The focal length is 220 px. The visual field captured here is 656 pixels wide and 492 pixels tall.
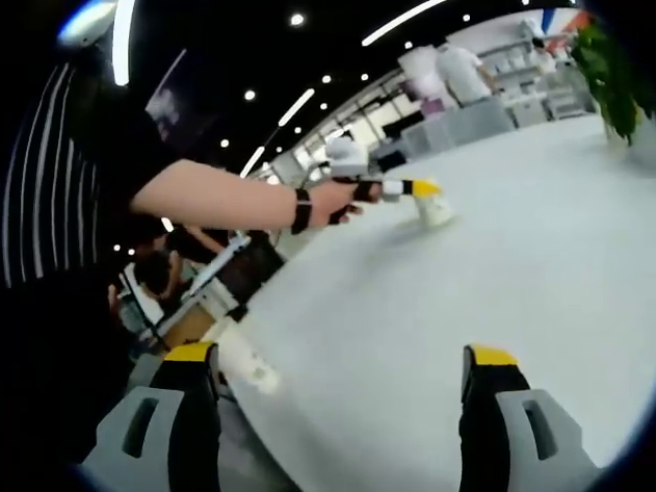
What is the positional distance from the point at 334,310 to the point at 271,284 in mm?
351

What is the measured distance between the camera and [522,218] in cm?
23.8

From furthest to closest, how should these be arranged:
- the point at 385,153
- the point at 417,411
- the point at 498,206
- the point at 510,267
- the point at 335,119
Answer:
the point at 335,119 → the point at 385,153 → the point at 498,206 → the point at 510,267 → the point at 417,411

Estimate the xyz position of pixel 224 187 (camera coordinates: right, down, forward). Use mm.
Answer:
(-145, -81, 275)

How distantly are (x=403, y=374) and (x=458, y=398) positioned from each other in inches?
2.54

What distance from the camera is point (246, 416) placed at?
0.731 ft

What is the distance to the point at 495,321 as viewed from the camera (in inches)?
6.28

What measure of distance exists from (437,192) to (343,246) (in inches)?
11.75

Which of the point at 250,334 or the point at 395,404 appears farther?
the point at 250,334

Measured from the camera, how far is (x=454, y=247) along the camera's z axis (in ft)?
0.98

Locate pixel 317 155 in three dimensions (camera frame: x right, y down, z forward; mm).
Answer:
(-275, -2261, 5199)

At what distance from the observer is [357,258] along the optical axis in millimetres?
469

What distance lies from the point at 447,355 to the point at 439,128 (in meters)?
1.10

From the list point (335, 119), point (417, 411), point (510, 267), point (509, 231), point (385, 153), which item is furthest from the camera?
point (335, 119)

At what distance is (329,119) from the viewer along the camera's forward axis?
489.6 cm

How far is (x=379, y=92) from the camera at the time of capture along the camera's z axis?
4.51 m

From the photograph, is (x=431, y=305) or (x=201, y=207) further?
(x=201, y=207)

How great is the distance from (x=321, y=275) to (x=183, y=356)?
423mm

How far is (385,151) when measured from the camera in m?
4.17

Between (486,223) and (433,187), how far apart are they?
109 mm

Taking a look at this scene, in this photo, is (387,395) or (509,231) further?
(509,231)

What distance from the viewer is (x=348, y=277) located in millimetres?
419

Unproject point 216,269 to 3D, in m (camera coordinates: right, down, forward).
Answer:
(-0.339, 0.071, 0.610)
